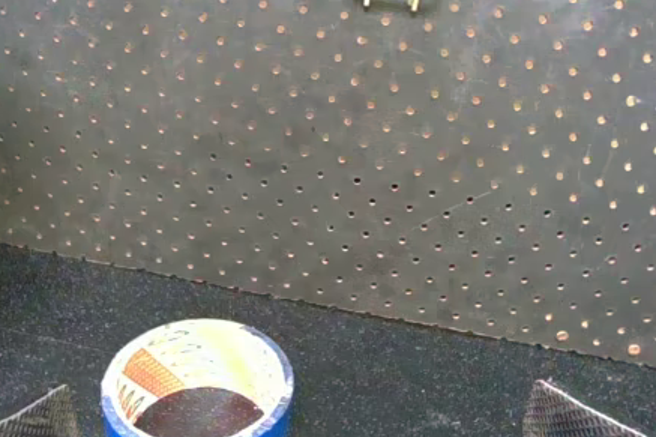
Prompt: What's the straight-line gap from fingertip to the blue tape seen at (197, 413)?
Response: ~0.199 m.

